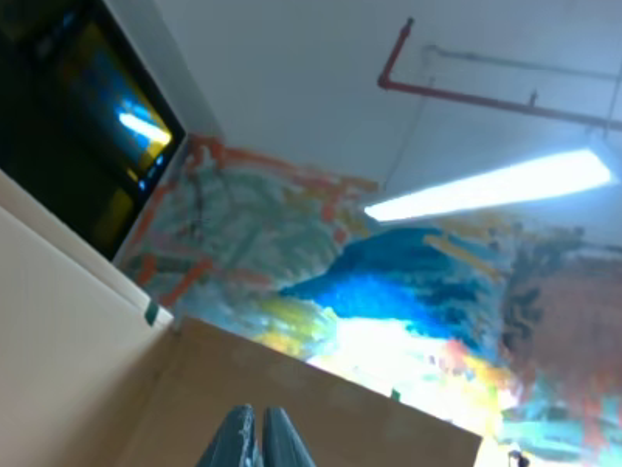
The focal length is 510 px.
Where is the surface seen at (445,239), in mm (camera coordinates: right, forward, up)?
(669, 2601, -34)

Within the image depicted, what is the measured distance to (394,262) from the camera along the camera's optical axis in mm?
2599

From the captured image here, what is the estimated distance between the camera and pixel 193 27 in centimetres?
246.4

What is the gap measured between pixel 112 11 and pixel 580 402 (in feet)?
9.341

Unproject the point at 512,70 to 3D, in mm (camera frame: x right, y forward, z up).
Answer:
(826, 2180, 671)

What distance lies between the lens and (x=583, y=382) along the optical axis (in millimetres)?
2181

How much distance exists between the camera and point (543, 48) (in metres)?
2.051

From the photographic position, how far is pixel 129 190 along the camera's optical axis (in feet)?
10.177

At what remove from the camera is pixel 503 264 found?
247.8 cm

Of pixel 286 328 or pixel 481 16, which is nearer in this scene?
pixel 481 16

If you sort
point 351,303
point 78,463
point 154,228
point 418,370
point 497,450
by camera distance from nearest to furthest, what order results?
point 78,463, point 497,450, point 418,370, point 351,303, point 154,228

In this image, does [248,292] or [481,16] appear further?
[248,292]

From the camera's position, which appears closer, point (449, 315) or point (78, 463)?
point (78, 463)

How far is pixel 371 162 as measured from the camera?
2.889 meters

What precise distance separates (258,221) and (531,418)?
65.16 inches

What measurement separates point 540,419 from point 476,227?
0.927m

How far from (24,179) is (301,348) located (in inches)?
63.98

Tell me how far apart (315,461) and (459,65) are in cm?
186.1

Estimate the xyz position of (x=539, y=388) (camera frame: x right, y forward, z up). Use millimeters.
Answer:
(963, 2205, -662)

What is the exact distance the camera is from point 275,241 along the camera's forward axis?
2.804 metres

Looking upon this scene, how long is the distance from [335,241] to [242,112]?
0.931 meters

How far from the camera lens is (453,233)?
8.540 ft

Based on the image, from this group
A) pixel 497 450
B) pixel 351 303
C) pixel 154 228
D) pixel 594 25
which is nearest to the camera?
pixel 594 25
